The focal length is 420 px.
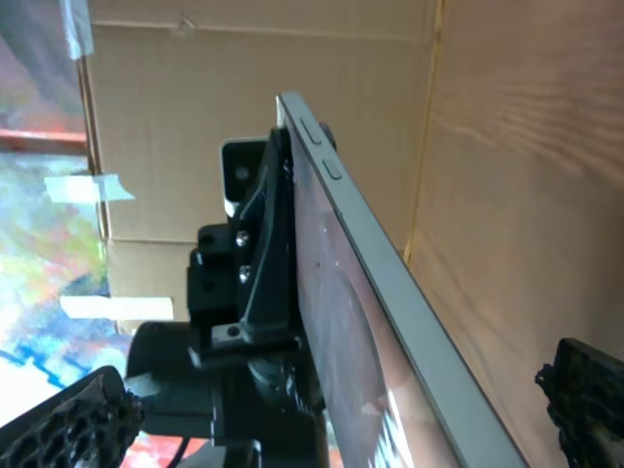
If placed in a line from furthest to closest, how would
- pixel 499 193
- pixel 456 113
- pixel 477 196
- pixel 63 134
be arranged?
pixel 63 134, pixel 456 113, pixel 477 196, pixel 499 193

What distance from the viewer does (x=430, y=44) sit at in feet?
2.26

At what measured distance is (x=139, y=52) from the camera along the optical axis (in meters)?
0.72

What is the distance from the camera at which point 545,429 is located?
8.4 centimetres

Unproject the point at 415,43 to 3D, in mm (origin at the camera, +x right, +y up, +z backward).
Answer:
(171, 315, -688)

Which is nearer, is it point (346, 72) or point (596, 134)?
point (596, 134)

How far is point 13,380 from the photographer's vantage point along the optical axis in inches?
37.71

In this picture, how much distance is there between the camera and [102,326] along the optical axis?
90.8 centimetres

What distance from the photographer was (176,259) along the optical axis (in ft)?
2.77

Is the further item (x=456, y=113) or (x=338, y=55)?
(x=338, y=55)

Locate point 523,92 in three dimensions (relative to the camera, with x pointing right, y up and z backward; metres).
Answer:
(0.208, 0.139, -0.407)

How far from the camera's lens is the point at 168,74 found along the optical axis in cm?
72.7

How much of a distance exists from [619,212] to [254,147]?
0.799 ft

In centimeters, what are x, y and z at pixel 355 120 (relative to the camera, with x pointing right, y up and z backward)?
(7.6, 19.8, -73.1)

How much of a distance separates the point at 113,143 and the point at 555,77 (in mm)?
709

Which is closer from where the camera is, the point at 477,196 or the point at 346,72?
the point at 477,196

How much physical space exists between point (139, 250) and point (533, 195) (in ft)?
2.35

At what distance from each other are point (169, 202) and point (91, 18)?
33.0cm

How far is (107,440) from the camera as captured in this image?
0.299ft

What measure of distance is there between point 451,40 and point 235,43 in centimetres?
34.7

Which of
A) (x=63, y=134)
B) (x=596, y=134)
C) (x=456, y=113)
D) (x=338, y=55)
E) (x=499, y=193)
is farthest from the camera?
(x=63, y=134)

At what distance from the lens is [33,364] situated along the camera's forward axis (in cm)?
94.2

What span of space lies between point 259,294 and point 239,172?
97 millimetres
